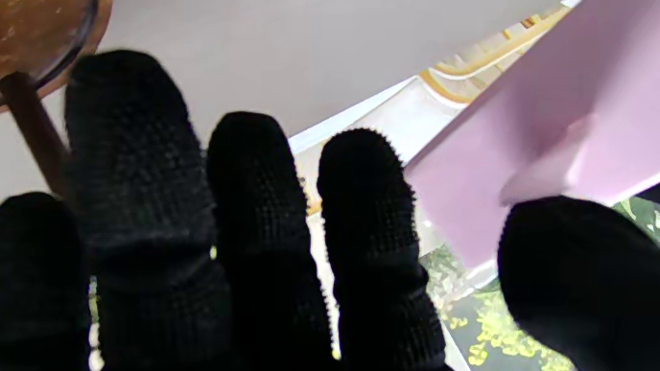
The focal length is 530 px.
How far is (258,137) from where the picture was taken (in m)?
0.100

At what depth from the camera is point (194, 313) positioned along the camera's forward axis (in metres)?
0.068

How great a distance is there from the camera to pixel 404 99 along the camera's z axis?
28.09 inches

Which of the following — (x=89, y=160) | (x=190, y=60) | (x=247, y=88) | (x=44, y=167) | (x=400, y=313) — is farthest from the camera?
(x=247, y=88)

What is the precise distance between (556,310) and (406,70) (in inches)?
21.34

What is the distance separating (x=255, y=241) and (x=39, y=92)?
203mm

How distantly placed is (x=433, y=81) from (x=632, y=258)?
2.115 feet

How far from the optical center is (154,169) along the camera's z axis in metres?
0.066

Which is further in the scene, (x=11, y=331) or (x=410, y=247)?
(x=410, y=247)

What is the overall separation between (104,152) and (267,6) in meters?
0.280

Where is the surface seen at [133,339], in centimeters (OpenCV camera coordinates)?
(-2.6, 2.0, 6.5)

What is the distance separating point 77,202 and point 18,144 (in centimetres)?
27.4

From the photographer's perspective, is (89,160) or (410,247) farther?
(410,247)

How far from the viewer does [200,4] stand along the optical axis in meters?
0.284

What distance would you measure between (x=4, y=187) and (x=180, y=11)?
6.52 inches

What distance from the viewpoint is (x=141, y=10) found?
26.0 cm

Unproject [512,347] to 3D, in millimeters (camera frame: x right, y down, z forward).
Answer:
(237, 214, 703)

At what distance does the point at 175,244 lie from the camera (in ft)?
0.218

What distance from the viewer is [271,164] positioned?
9.8 centimetres

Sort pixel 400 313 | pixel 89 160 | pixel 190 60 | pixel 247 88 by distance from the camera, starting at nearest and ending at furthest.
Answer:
pixel 89 160 < pixel 400 313 < pixel 190 60 < pixel 247 88

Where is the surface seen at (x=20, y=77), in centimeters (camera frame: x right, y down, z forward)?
(-13.9, -4.9, 22.5)

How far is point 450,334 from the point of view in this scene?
2.284ft
